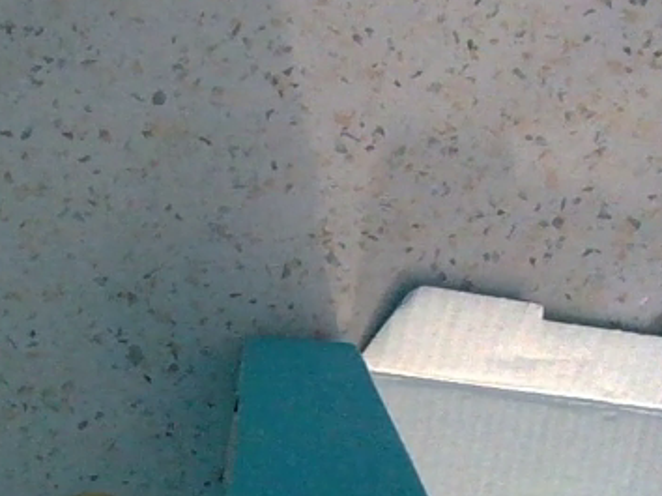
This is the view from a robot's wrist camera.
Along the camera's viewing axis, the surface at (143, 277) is 18 cm out.
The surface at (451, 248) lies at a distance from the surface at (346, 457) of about 9 cm.
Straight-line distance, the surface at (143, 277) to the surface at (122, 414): 4 cm.
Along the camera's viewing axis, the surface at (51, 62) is 17 cm out.
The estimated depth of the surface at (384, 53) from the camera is 18 cm.
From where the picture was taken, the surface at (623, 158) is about 19 cm away.
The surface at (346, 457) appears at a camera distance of 11 cm.
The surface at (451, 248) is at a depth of 19 cm.
